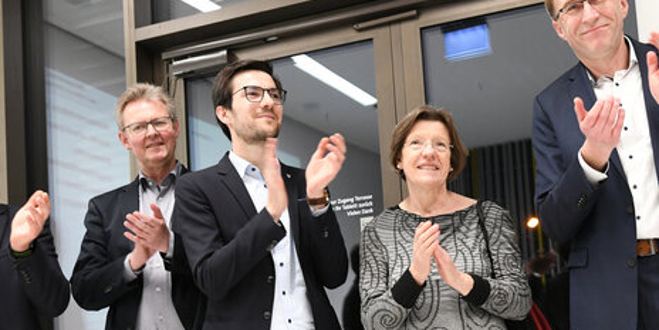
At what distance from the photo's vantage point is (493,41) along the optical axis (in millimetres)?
3807

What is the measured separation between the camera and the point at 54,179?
4.63 m

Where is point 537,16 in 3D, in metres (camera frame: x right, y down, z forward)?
(0.87, -0.62, 3.75)

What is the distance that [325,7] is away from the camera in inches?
161

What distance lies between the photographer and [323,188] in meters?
2.82

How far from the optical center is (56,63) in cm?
474

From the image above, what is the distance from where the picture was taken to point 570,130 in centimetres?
262

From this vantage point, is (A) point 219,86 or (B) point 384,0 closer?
(A) point 219,86

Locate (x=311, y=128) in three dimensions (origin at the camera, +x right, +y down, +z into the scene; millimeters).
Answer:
(-82, -167, 4112)

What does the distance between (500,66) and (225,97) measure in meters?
1.28

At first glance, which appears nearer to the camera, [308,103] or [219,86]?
[219,86]

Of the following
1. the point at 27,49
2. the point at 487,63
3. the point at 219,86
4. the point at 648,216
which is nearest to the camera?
the point at 648,216

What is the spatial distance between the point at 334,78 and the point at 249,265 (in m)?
1.56

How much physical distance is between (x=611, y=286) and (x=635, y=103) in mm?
533

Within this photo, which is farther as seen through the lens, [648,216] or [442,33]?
[442,33]

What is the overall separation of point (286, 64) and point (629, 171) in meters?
2.04

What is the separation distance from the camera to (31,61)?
4.71 metres

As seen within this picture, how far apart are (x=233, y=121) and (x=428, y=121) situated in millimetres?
677

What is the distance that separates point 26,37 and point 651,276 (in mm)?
3505

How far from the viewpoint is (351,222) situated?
13.0 feet

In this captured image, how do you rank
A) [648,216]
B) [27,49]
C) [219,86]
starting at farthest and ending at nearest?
[27,49] → [219,86] → [648,216]

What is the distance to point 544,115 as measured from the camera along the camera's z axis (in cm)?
272

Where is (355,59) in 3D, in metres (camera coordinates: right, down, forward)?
(0.12, -0.48, 4.06)
